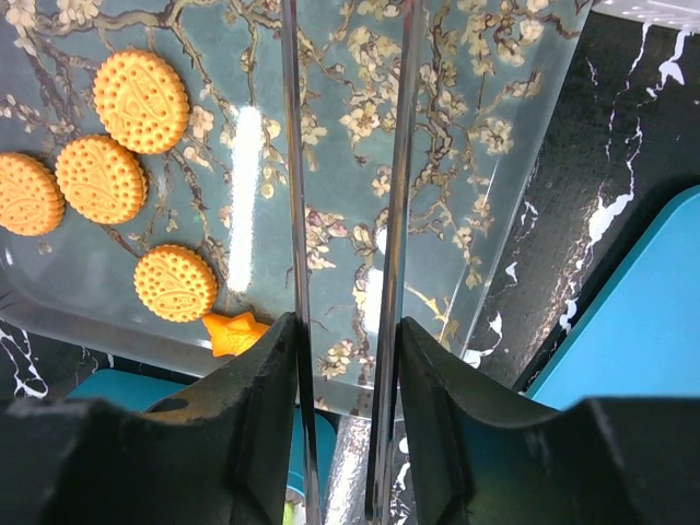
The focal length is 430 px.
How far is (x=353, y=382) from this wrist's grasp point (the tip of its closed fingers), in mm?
132

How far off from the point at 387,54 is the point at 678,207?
0.153 m

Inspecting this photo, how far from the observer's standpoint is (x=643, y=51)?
0.189m

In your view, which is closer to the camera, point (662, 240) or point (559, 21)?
point (559, 21)

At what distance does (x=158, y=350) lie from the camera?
271 millimetres

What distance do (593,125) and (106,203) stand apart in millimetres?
253

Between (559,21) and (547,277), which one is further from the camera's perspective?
(547,277)

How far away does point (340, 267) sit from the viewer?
24.0cm

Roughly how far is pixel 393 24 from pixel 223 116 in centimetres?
9.3

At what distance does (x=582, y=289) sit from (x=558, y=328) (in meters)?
0.027

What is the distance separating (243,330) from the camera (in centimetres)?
24.8

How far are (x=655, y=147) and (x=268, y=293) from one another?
214 millimetres

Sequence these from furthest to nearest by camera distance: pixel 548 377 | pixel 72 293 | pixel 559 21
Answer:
pixel 72 293 > pixel 548 377 > pixel 559 21

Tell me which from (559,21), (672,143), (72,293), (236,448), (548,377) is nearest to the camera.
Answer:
(236,448)

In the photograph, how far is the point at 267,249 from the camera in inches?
9.51

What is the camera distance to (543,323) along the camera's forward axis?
0.797 ft

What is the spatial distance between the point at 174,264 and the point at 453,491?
0.213 meters

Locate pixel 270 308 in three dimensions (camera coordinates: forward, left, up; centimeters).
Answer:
(25.6, 5.0, -2.5)

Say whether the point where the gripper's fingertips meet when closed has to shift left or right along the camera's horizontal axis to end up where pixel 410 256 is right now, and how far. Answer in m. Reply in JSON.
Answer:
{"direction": "right", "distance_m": 0.032}

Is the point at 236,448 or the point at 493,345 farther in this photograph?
the point at 493,345

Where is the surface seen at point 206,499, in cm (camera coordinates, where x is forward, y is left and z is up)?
(5.9, 2.1, -3.2)

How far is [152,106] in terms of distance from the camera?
0.682 feet

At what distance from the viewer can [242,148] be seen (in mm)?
221

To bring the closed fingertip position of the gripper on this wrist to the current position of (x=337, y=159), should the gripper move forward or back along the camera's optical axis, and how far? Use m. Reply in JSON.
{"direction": "forward", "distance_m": 0.068}

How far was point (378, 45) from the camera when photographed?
196 mm

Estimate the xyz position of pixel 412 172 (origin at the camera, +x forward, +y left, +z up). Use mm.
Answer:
(216, -29, 48)

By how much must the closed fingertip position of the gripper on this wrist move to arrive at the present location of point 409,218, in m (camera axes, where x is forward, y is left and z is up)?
(0.076, -0.031, 0.045)
